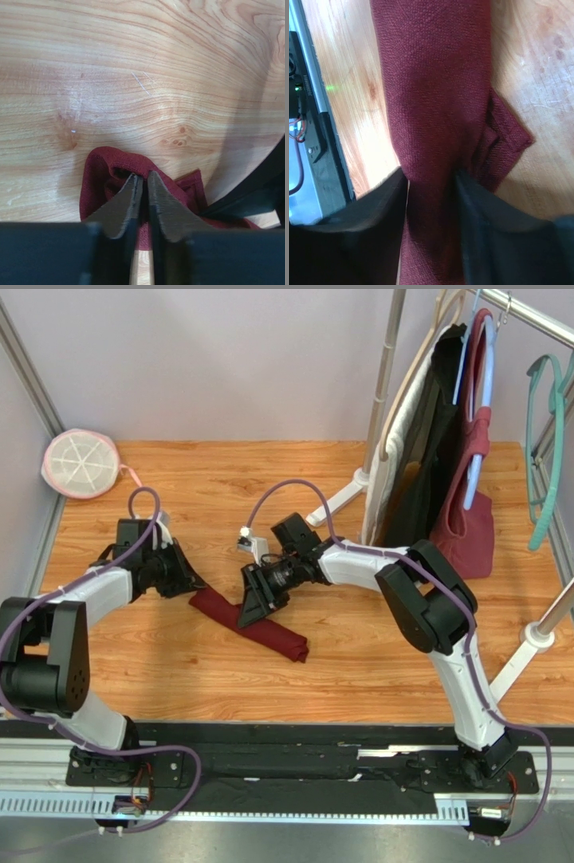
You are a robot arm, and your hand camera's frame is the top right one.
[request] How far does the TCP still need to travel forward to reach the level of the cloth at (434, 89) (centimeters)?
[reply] 1.0 centimeters
